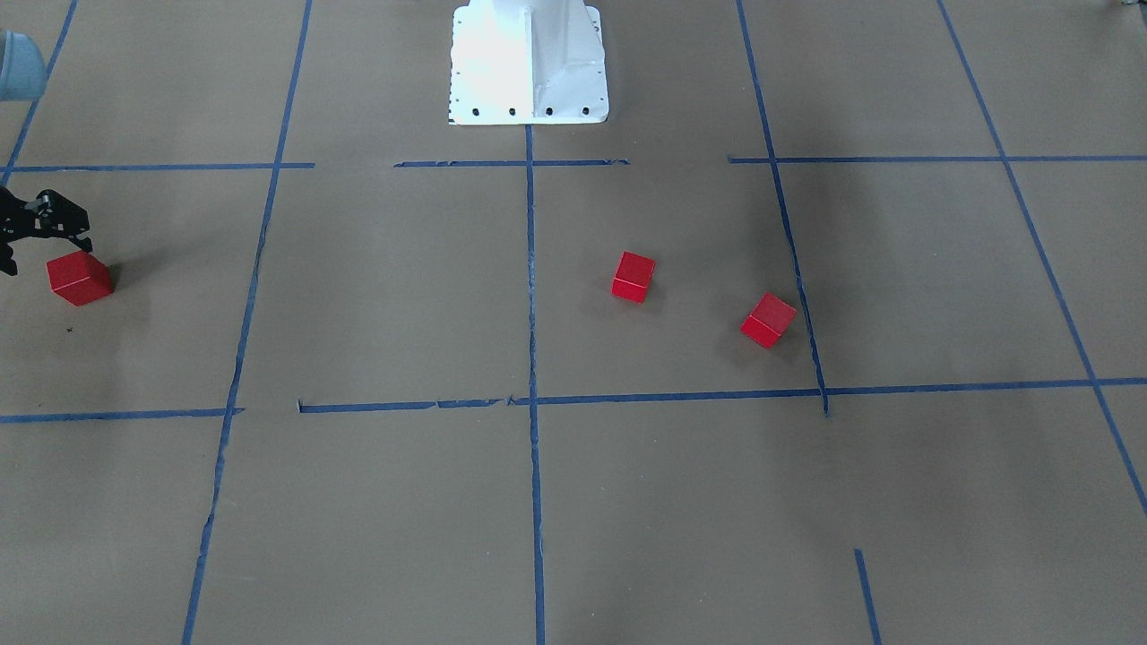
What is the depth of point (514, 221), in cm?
95.5
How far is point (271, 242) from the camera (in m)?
0.920
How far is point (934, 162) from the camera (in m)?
1.033
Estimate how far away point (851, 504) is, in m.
0.795
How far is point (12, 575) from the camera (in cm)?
72.4
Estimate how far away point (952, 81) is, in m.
1.119
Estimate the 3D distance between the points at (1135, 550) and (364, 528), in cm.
97.2
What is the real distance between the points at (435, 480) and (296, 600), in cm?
20.4
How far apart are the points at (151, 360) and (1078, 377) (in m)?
1.293
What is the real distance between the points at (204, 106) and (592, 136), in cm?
64.0
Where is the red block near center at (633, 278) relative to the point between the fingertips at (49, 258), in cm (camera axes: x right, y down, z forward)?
76.2, 2.1, 6.0
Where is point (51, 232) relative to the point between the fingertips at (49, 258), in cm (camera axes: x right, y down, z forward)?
4.8, -2.5, -5.4
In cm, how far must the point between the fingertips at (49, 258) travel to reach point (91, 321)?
9.7
